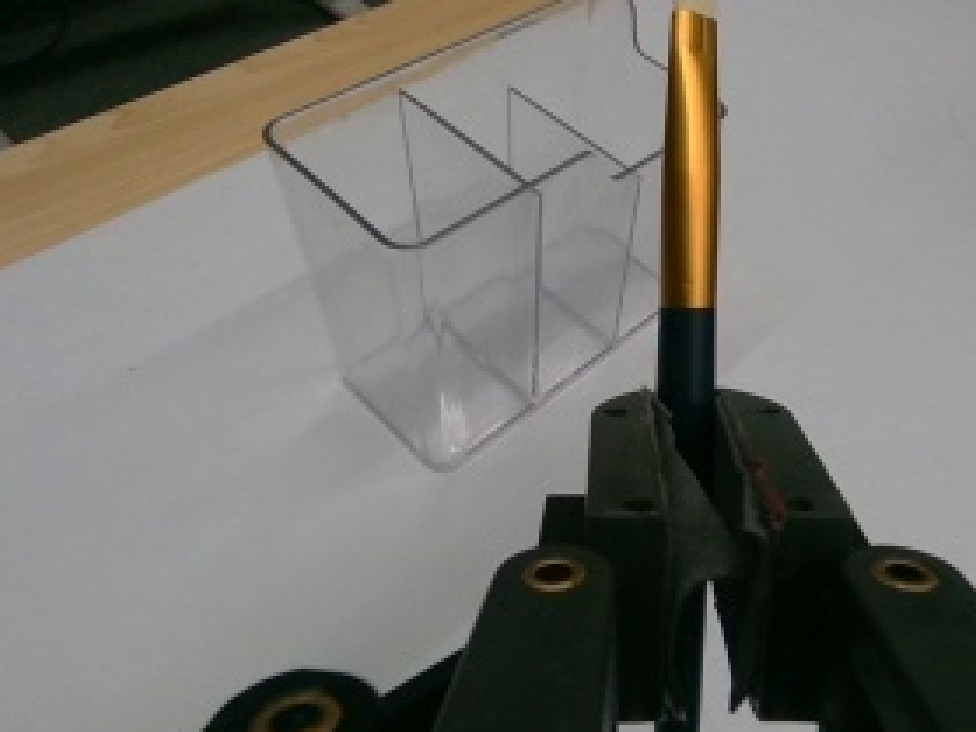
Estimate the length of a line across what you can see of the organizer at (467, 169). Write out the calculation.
Actual span ≈ 11.2 cm
Edges: (449, 51), (580, 372)
Span in the image = √((580 - 449)² + (372 - 51)²) = 347 px
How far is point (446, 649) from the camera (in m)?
0.222
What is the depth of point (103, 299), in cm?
28.4
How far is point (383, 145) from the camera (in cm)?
21.7
